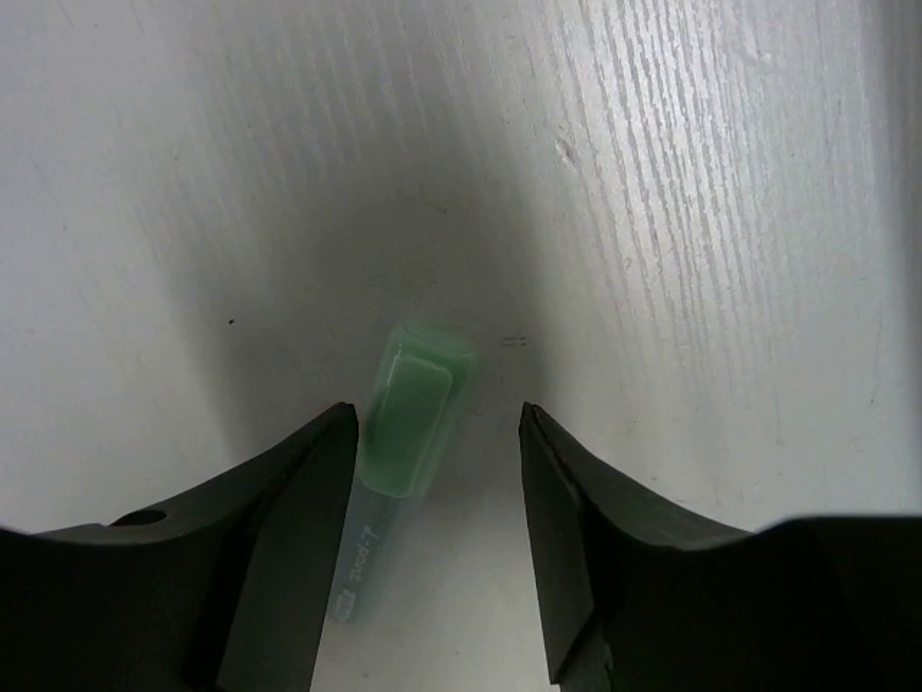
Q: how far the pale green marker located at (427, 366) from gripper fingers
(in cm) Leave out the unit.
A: 1.6
